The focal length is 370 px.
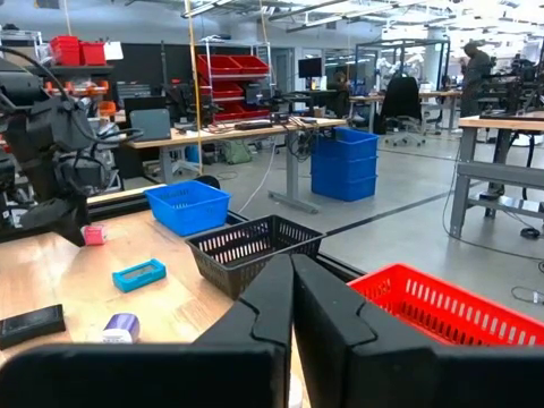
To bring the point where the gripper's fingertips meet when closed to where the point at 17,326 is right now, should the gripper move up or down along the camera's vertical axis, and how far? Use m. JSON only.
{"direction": "down", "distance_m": 0.107}

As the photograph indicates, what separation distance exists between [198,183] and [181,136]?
1745 mm

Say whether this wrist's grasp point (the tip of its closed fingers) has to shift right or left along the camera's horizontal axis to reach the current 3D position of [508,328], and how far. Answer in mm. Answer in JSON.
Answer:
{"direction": "right", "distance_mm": 195}

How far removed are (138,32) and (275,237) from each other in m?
4.532

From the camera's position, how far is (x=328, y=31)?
4.969 m

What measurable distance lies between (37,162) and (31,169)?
0.015 m

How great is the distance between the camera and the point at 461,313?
0.346 meters

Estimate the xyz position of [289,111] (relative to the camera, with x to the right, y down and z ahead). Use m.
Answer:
(0.157, -0.854, 3.425)

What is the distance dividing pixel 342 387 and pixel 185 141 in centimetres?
237.1

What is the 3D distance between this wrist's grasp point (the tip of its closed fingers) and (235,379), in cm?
7.5

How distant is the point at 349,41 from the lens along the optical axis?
16.715 ft

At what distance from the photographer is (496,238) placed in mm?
2516

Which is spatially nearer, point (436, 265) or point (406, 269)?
point (406, 269)

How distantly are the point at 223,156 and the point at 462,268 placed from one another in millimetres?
3390

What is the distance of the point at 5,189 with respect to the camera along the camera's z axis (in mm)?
614

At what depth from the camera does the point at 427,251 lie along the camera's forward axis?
2.384m

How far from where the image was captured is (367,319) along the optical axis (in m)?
0.067

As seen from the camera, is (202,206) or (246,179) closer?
(202,206)

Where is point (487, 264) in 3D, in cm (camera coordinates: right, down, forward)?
(125.0, 35.3, 218.2)

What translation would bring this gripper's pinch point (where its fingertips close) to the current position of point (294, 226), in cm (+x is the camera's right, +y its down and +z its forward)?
(2.6, 1.2, 41.9)

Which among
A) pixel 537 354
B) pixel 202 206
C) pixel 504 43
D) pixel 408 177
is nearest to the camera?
pixel 537 354

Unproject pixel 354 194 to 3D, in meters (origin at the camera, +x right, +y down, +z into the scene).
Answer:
(0.734, -0.086, 3.361)

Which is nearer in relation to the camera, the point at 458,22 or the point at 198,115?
the point at 198,115

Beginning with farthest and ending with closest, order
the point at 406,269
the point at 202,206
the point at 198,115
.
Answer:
the point at 198,115 → the point at 202,206 → the point at 406,269

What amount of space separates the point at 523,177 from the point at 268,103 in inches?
78.90

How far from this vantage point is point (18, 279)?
0.488 meters

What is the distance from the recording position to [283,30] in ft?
15.688
